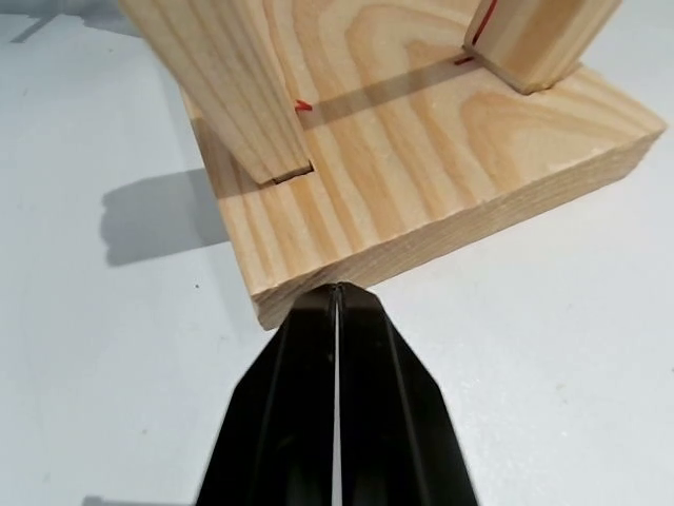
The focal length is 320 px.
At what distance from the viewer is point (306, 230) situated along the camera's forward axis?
101 mm

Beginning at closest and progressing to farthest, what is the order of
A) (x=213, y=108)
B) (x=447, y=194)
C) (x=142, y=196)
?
(x=213, y=108) → (x=447, y=194) → (x=142, y=196)

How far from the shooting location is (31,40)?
22.4 cm

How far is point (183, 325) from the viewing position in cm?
11.0

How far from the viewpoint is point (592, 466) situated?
8.6cm

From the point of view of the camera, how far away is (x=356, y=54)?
0.455 feet

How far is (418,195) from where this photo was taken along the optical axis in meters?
0.106

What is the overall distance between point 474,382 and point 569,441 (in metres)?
0.028

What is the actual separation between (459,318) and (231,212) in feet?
0.274

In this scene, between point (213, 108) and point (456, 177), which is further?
point (456, 177)

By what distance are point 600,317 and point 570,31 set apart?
3.70 inches

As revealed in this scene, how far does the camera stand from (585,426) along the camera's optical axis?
0.090 m

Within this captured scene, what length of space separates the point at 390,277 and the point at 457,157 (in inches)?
1.89

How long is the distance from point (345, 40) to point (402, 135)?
0.062 meters

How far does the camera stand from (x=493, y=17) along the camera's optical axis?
118 mm

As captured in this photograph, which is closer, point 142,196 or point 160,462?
point 160,462

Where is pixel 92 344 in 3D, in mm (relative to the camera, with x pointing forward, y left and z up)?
(110, 84, -25)

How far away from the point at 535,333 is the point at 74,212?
0.612 feet

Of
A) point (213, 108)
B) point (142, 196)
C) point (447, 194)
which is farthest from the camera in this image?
point (142, 196)

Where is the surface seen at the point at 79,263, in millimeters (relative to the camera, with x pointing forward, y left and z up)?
(126, 101, 3)

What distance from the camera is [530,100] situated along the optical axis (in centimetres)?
12.1

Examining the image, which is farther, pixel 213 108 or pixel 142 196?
pixel 142 196

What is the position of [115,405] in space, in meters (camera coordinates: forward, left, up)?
(0.101, 0.070, -0.042)
